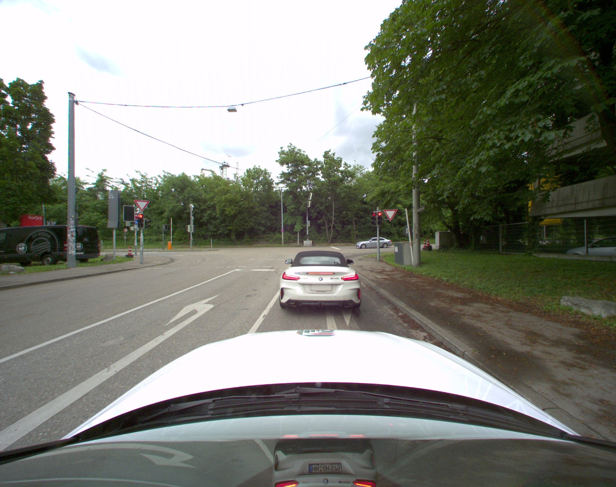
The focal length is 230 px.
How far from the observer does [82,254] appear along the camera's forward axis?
536 inches

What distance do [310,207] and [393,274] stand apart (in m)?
32.0

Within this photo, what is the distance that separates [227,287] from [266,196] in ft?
112

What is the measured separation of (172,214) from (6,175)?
2226 cm

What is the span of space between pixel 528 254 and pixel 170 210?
141ft

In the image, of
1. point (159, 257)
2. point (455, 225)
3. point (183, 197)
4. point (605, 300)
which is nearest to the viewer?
point (605, 300)

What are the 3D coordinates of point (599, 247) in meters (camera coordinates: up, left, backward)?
(-0.25, -12.49, -10.03)

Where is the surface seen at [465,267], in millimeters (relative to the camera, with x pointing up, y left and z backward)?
(-1037, -6304, -9455)

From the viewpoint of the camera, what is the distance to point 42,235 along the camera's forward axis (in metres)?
13.0

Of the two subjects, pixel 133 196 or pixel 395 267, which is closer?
pixel 395 267

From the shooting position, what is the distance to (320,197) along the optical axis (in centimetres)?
3967

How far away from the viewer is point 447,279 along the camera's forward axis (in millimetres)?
7674

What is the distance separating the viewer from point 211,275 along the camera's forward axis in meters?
10.4

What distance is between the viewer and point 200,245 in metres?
40.6

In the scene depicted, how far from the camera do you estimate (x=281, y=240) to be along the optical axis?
41.3m

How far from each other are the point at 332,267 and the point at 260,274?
20.2ft

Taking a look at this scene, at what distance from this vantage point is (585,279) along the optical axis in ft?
19.5

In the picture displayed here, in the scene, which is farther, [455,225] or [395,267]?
[455,225]

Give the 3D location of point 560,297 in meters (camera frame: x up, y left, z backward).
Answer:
(-1.04, -4.75, -4.41)

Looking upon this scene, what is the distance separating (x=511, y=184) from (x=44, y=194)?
37.8 m

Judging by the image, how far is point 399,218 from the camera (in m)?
40.4

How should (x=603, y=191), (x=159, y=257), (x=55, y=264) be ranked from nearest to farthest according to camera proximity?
(x=603, y=191) → (x=55, y=264) → (x=159, y=257)
